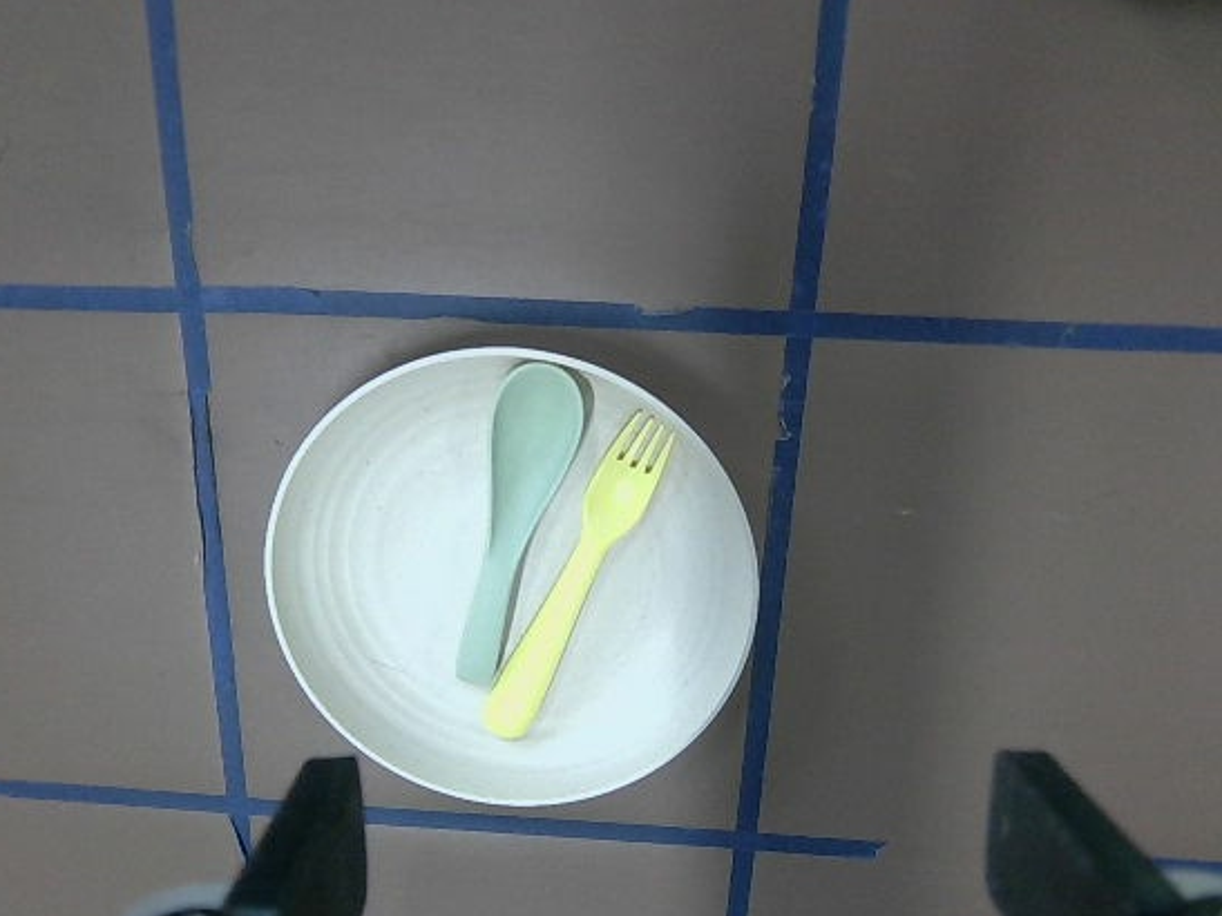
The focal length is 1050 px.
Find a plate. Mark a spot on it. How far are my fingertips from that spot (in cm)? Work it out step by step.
Where the fingertips would meet: pixel (674, 779), depth ≈ 15.9 cm
Plate: pixel (380, 517), depth ≈ 43.1 cm
Forward = object depth − fingertip depth = 43.1 − 15.9 = 27.2 cm
Right of the fingertips ≈ -10.1 cm
Down from the fingertips ≈ -4.2 cm
Total distance = √(forward² + right² + down²) = √(27.2² + (-10.1)² + (-4.2)²) = 29.3 cm
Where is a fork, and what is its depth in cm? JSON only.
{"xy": [628, 474], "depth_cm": 40.9}
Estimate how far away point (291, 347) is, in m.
0.415
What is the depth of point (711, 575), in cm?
42.2
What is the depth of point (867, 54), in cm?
36.6
